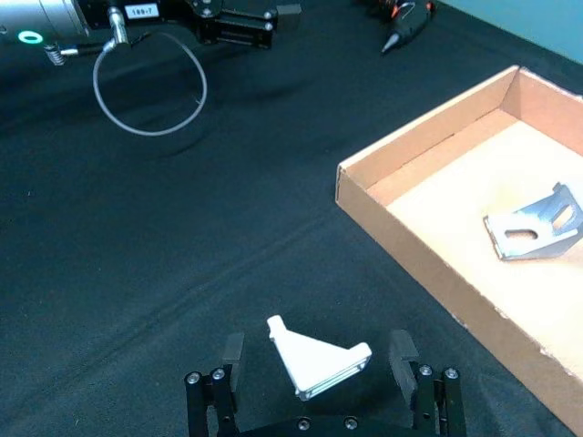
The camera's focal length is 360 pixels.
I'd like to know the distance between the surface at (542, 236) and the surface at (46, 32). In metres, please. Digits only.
0.361

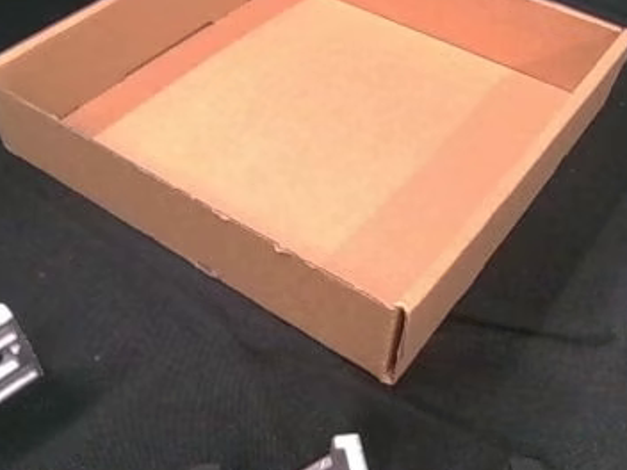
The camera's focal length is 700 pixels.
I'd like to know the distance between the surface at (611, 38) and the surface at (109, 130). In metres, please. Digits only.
0.233

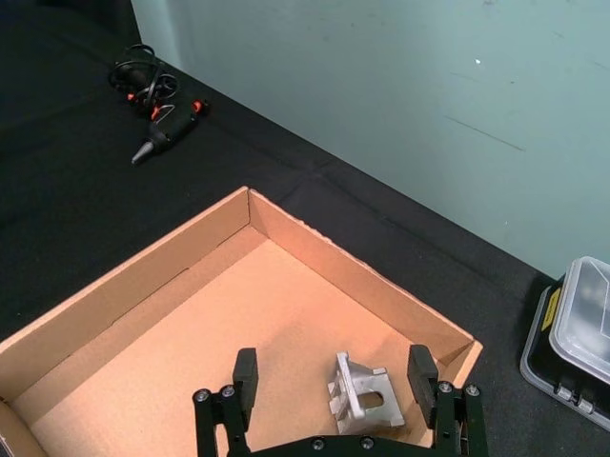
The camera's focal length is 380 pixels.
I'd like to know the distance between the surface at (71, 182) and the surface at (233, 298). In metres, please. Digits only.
0.197

